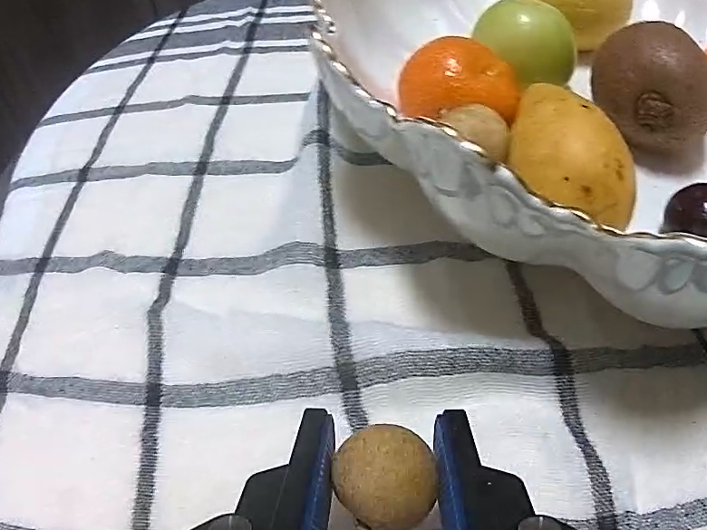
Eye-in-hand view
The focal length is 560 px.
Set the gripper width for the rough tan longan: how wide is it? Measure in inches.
0.8 inches
